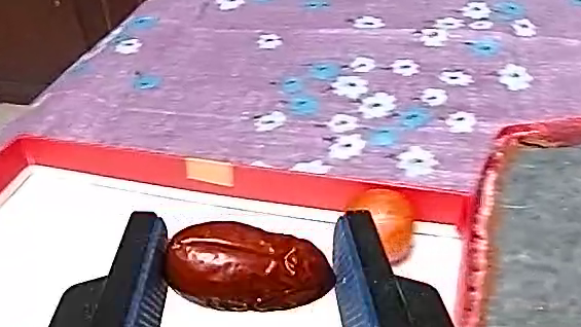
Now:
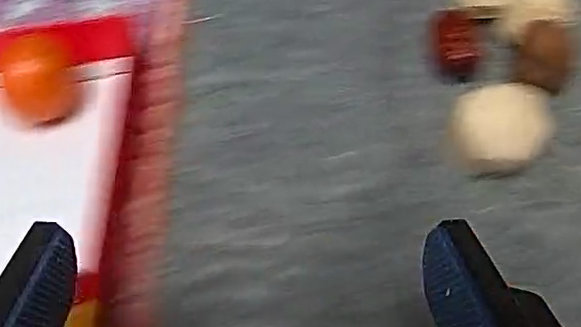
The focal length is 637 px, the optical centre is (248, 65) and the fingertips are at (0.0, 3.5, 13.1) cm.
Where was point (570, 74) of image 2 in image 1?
out of view
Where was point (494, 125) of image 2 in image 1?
out of view
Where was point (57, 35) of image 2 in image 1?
[402, 196]
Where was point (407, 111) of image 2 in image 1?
out of view
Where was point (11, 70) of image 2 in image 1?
[371, 216]
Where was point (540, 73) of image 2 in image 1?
out of view
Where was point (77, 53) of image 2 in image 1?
[414, 213]
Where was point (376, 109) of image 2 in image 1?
out of view
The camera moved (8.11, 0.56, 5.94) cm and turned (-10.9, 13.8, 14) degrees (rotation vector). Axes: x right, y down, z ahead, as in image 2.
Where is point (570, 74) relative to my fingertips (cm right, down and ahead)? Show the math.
Match in image 1: out of view, so can't triangulate
Depth by eye: about 19.8 cm
Right of the camera: about 11.0 cm
Down from the camera: about 0.3 cm
From the fingertips = (right, down, depth) - fingertips = (11.0, 0.3, 19.8) - (0.0, 3.5, 13.1) = (11.0, -3.2, 6.7) cm
Between the fingers? no
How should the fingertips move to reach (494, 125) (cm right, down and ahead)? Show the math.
Match in image 1: out of view, so can't triangulate
Depth by eye: about 17.8 cm
Right of the camera: about 7.3 cm
Down from the camera: about 1.8 cm
From the fingertips = (right, down, depth) - fingertips = (7.3, 1.8, 17.8) - (0.0, 3.5, 13.1) = (7.3, -1.7, 4.7) cm
Between the fingers? no
